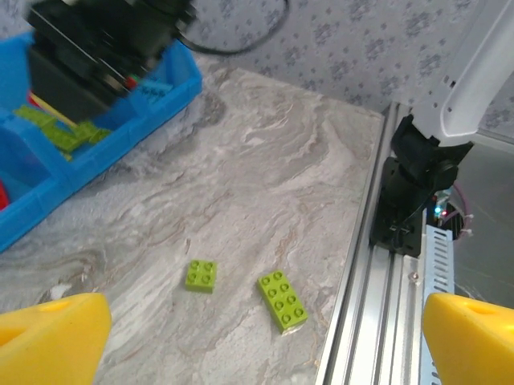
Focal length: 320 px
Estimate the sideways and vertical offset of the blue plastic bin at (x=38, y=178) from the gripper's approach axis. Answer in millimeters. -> left by 298 mm and down by 88 mm
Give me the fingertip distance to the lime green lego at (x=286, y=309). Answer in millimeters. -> 272 mm
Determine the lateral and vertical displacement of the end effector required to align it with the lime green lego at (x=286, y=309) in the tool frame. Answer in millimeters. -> right by 24 mm and down by 194 mm
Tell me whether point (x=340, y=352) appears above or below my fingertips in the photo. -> below
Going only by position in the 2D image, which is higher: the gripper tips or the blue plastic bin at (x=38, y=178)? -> the blue plastic bin at (x=38, y=178)
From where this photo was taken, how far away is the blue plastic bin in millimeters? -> 411 mm
